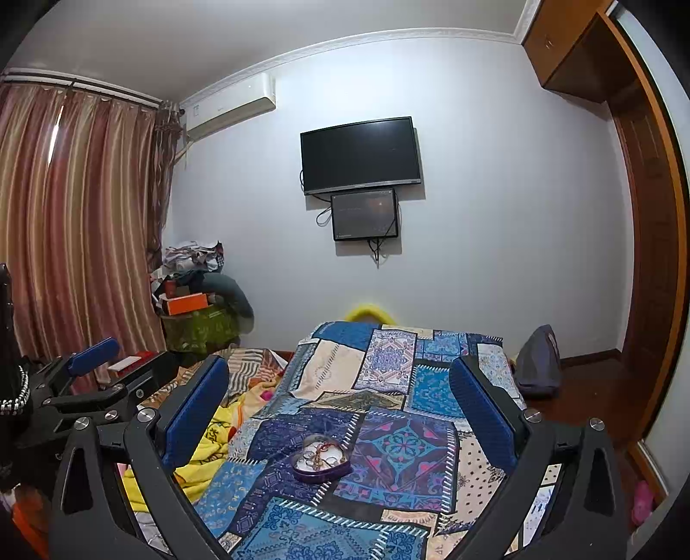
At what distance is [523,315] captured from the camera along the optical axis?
1.393 metres

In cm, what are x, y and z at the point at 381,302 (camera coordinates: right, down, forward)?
(28.3, 10.7, 164.3)

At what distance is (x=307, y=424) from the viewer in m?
0.491

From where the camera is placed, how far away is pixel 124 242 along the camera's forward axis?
145.3 centimetres

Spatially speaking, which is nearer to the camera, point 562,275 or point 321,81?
point 562,275

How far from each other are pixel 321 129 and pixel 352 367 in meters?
1.408

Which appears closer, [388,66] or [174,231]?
[388,66]

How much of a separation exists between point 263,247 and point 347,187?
72.0cm

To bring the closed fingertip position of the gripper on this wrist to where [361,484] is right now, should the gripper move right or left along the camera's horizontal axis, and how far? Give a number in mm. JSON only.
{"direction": "right", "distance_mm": 40}

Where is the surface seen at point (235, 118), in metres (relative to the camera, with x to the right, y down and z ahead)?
(-0.778, -1.287, 1.666)

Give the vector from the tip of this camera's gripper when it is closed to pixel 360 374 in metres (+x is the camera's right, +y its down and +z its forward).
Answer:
(0.075, 0.249, 0.681)

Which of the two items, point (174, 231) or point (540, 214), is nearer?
point (540, 214)

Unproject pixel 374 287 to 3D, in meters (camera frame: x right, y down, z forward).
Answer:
(0.239, 0.019, 1.638)

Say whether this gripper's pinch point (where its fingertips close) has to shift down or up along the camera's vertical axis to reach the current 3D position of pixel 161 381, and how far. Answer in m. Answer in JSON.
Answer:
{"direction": "down", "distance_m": 0.020}

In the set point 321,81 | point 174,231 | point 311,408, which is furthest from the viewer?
point 174,231

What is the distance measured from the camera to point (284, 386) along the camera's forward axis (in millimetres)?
749

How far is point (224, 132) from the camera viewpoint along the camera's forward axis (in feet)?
5.726

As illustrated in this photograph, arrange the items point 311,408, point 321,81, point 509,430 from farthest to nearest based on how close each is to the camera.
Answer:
point 321,81, point 311,408, point 509,430

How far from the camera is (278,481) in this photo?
0.350m

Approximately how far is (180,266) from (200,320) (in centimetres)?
41.9

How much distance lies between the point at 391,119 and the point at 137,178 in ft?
6.316

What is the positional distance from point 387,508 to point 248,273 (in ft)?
5.845

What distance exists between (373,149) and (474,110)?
0.734 metres

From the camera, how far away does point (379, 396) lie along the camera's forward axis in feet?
2.121

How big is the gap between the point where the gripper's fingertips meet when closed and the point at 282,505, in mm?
352

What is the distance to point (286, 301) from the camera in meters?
1.818

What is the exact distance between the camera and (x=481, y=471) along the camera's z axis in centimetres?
31.7
